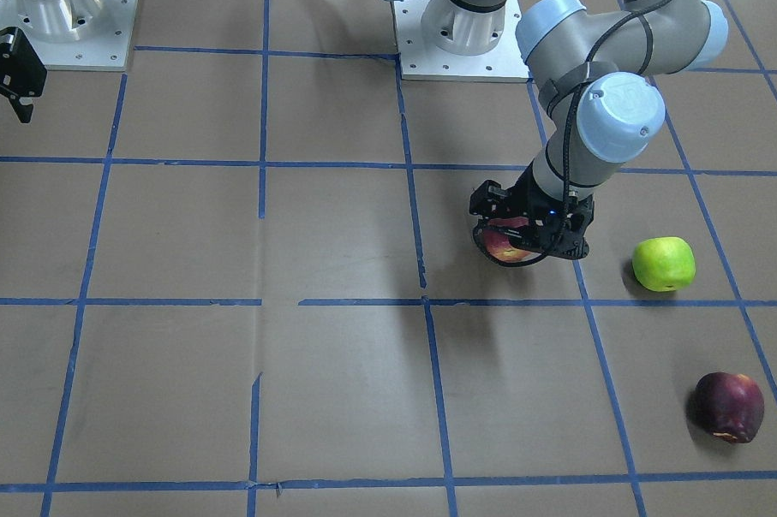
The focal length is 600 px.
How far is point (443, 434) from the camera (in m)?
0.78
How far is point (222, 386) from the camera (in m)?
0.79
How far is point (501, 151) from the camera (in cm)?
100.3
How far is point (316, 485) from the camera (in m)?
0.74
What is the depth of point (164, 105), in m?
1.02
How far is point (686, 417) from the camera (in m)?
0.80
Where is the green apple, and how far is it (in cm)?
(659, 264), 84.1 cm
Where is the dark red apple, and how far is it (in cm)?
(729, 407), 74.7 cm
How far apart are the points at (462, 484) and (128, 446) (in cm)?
42.1
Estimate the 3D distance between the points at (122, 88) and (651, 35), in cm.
79.6
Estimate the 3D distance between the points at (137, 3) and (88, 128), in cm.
29.9
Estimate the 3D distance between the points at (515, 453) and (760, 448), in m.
0.33
